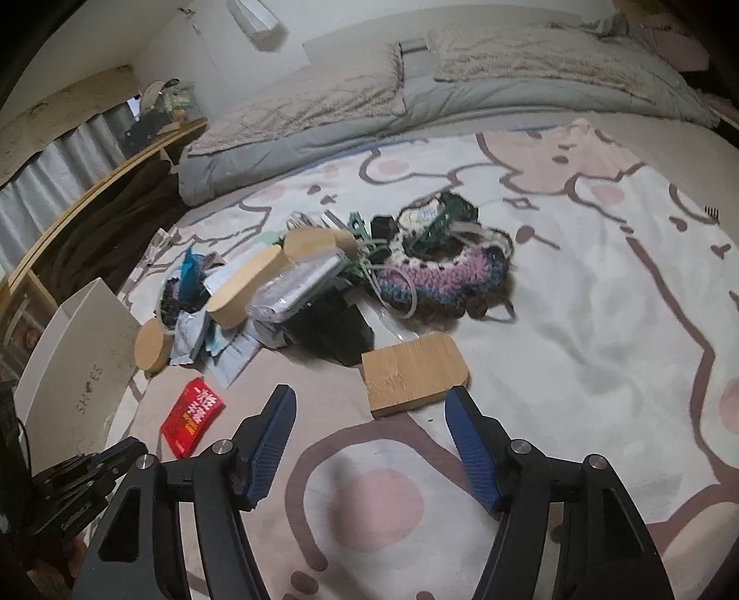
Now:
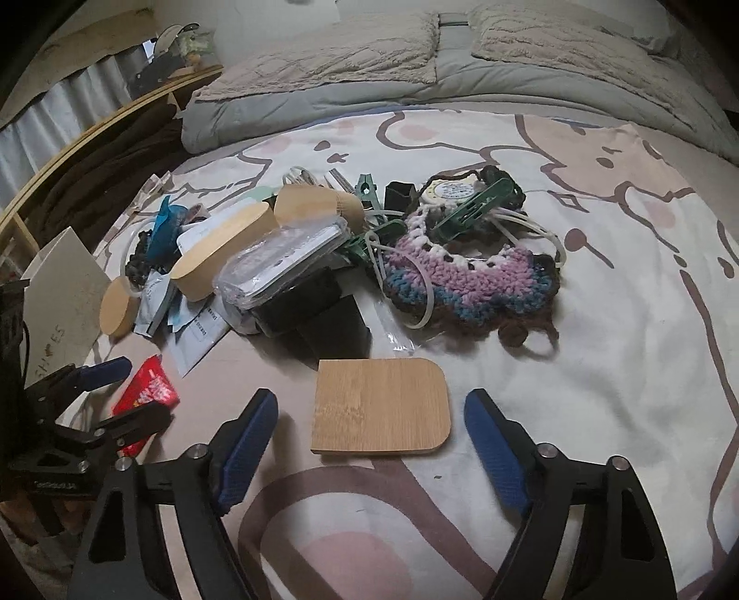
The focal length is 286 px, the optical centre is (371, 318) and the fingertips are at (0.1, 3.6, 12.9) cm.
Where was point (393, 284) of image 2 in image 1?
[388, 292]
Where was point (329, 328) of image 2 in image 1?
[343, 330]
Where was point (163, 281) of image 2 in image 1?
[197, 317]
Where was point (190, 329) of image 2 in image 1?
[227, 351]
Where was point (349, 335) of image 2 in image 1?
[358, 333]
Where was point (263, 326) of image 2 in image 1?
[292, 336]
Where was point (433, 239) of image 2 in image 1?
[410, 256]
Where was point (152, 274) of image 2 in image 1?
[182, 314]
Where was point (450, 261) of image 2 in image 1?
[425, 267]
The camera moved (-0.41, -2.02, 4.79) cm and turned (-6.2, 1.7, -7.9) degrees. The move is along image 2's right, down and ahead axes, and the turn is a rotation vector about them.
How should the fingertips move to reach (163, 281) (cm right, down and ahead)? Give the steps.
In image 1: (197, 317)
Lens distortion: too large to triangulate
Estimated depth ≈ 18.7 cm
Right of the camera ≈ -17.0 cm
Down from the camera ≈ -3.0 cm
Offset = (right, down, depth) - fingertips = (-17.0, -3.0, 18.7) - (0.1, 3.6, 12.9) = (-17.1, -6.6, 5.8) cm
Between the fingers? no
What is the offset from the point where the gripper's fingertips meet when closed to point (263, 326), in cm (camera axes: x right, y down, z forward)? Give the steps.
In image 1: (292, 336)
Lens distortion: small
With the camera's turn undone = (292, 336) rotated by (6.2, -1.7, 7.9) degrees = (283, 293)
Shift in y = 293 - 326 = -33 px
Pixels from centre = 293 - 318 = -25 px
Depth = (focal length * move down - pixels from centre * move ahead) / shift = (286 * (-2.02) - (-25) * 4.79) / (-33) = (-577.72 - (-119.75)) / (-33) = -457.97 / (-33) = 13.9 cm
Right of the camera ≈ -5.5 cm
Down from the camera ≈ 0.4 cm
Offset = (right, down, depth) - fingertips = (-5.5, 0.4, 13.9) - (0.1, 3.6, 12.9) = (-5.6, -3.2, 1.0) cm
Between the fingers? no
